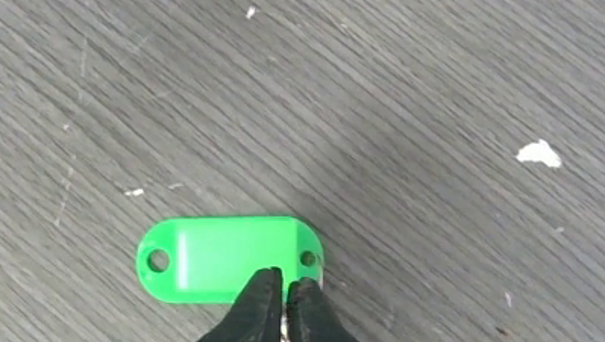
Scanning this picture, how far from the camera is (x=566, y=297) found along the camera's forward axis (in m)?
0.16

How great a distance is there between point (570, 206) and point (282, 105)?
3.06 inches

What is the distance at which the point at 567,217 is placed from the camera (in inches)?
6.50

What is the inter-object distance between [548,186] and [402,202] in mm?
37

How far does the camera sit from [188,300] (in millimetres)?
167

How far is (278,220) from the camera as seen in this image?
16.6 cm

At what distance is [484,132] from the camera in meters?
0.17

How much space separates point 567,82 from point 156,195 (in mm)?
110

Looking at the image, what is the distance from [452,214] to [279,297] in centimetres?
5.9

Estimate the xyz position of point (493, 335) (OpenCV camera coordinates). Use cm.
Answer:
(4.8, 4.2, 16.4)

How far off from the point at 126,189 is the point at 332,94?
2.36 inches

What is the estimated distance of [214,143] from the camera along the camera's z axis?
0.569ft

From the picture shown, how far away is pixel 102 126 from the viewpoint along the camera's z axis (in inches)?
6.93

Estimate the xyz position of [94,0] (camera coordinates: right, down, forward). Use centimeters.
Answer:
(-5.6, -4.6, 17.9)

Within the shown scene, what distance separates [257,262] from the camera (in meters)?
0.17

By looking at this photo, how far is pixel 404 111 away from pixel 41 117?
0.318 ft

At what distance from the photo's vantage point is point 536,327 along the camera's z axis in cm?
16.3

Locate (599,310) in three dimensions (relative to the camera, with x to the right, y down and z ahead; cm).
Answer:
(7.4, 3.5, 16.3)
